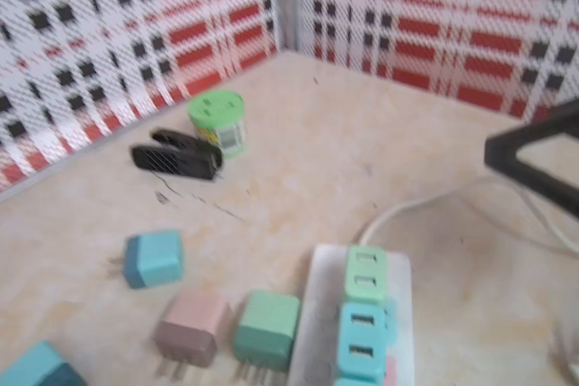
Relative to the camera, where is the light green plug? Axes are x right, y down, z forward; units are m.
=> (0.044, 0.039, 0.227)
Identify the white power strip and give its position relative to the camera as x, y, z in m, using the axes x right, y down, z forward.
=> (0.010, 0.082, 0.250)
